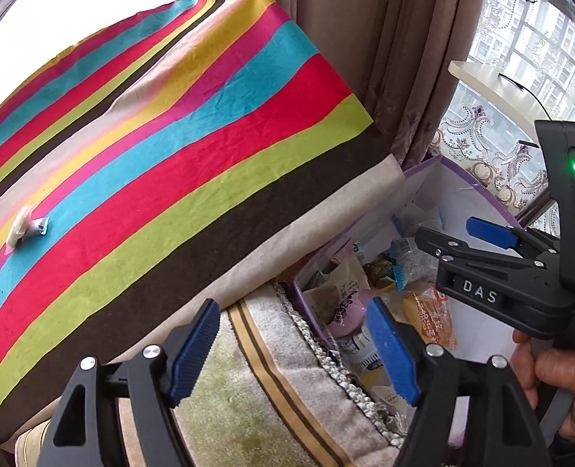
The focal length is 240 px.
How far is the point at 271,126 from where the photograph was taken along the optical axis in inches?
10.41

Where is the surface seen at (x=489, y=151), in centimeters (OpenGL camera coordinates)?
(87.9, 36.8, -75.3)

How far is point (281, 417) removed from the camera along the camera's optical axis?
0.098 metres

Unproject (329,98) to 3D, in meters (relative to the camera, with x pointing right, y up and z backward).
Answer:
(0.049, 0.161, -0.255)

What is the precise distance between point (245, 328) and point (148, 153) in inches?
9.06

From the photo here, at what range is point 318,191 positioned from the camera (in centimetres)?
21.8

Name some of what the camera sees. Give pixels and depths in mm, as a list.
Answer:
- striped cloth [176,138]: 256 mm
- box [433,185]: 341 mm

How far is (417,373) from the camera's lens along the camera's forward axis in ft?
0.201

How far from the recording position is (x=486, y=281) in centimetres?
8.9

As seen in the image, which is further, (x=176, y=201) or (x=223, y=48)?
(x=223, y=48)

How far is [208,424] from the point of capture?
93 millimetres

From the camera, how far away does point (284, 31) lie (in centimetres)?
23.4

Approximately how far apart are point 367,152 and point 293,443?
26.5 cm

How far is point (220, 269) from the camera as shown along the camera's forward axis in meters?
0.177

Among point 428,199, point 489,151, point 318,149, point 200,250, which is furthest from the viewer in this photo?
point 489,151

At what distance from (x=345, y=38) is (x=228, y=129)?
23.37 inches

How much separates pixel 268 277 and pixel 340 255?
0.395 ft

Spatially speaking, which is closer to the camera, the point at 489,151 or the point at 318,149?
the point at 318,149
